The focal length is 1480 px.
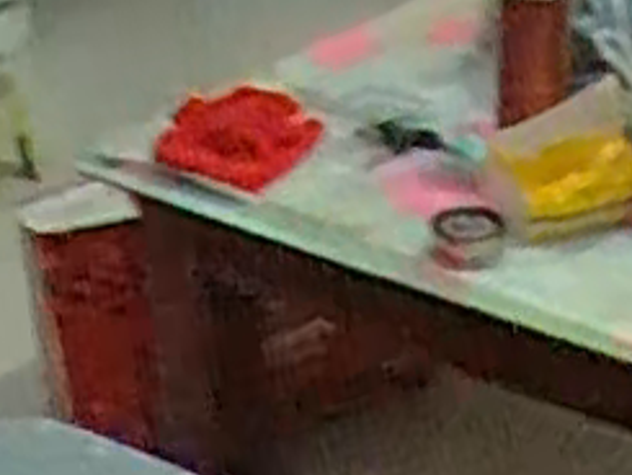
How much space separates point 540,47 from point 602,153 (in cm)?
11.5

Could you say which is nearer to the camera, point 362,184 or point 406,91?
point 362,184

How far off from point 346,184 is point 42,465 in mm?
486

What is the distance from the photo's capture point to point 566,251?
4.284ft

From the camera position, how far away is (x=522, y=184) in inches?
51.98

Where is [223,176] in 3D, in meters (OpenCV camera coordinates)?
(-0.093, -0.061, 1.487)

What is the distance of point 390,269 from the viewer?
1276 millimetres

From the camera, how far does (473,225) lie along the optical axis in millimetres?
1296

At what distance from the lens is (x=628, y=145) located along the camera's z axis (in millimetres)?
1325

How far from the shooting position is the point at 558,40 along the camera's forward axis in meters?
1.347

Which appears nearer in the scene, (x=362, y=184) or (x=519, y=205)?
(x=519, y=205)

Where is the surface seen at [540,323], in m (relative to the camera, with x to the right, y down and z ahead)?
(0.191, 0.074, 1.277)

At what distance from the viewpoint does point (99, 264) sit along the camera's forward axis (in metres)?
1.606

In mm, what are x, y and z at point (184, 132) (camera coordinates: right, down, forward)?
(-135, -107, 1515)

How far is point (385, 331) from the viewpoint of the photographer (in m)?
1.270

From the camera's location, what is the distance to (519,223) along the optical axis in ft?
4.288

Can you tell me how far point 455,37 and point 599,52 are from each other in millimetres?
249

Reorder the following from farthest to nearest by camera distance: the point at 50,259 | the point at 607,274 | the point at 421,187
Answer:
the point at 50,259 → the point at 421,187 → the point at 607,274

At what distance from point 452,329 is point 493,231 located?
0.316 feet

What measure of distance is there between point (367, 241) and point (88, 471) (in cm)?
32.5

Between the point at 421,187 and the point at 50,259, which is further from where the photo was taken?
the point at 50,259

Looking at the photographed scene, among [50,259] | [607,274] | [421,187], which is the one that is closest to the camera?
[607,274]

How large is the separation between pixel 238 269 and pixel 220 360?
91 millimetres
